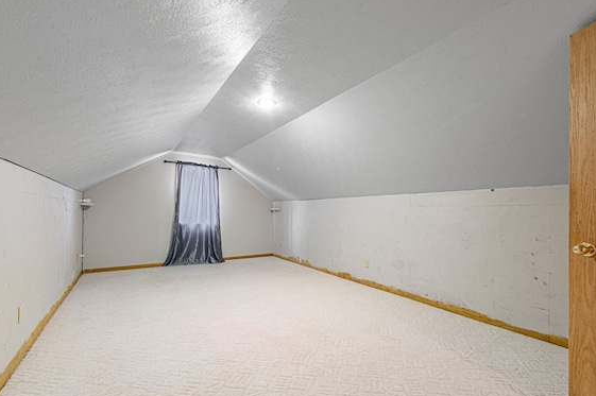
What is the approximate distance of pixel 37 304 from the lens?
6.68 feet

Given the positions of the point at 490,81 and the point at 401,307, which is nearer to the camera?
the point at 490,81

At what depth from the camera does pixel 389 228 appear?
3.55 m

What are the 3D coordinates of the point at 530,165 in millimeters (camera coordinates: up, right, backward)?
(234, 1660, -2173)

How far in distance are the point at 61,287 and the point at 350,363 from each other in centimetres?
288

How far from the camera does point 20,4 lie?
0.57 m

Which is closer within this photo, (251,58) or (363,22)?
(363,22)

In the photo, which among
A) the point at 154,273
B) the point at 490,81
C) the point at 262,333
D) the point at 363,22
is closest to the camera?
the point at 363,22

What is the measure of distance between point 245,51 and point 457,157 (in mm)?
1852

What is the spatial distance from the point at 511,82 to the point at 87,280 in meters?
4.88

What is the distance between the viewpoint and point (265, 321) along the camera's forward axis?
8.14 feet

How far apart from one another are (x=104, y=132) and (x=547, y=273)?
10.8 feet

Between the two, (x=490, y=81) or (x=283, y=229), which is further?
(x=283, y=229)

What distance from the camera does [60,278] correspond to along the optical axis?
2736 millimetres

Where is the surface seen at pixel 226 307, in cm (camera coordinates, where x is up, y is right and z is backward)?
(-109, -71, -283)

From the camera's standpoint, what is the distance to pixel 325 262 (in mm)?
4598

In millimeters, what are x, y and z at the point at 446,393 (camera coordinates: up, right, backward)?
(-1023, 773, -1537)

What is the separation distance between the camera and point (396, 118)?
233 cm

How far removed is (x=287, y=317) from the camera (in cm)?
257

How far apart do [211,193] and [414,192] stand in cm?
359

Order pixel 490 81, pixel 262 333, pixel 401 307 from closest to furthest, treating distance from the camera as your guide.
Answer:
pixel 490 81 → pixel 262 333 → pixel 401 307

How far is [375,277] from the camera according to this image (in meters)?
3.67

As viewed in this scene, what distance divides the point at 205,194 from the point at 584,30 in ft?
16.5
